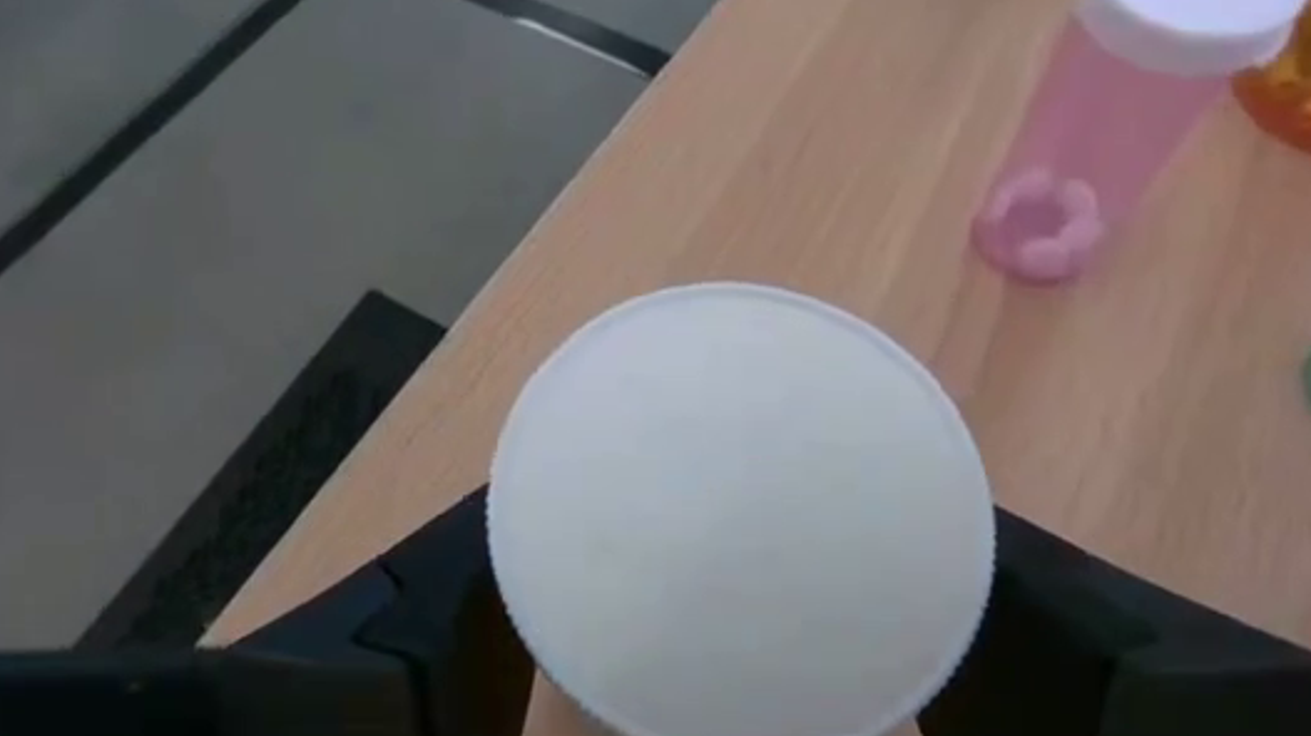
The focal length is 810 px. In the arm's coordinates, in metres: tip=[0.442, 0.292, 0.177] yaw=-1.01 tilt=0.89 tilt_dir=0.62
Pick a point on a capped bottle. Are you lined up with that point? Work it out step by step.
Capped bottle: pixel (740, 523)
Spot straight below the gripper: (704, 493)
Gap right in the picture ≈ 0.001 m
Gap up in the picture ≈ -0.017 m
Picture right, in the arm's axes = (cos(yaw), sin(yaw)) = (cos(-1.01), sin(-1.01)) = (0.532, -0.847)
Picture up, in the arm's axes = (-sin(yaw), cos(yaw)) = (0.847, 0.532)
Move = gap right × picture right + gap up × picture up = 0.001 × (0.532, -0.847) + (-0.017) × (0.847, 0.532) = (-0.014, -0.010) m
Goal = tip + move = (0.442, 0.292) + (-0.014, -0.010) = (0.428, 0.282) m
Distance to move = √((-0.014)² + (-0.010)²) = 0.017 m
Lined up (within 0.02 m)? 0.017 < 0.02, so yes
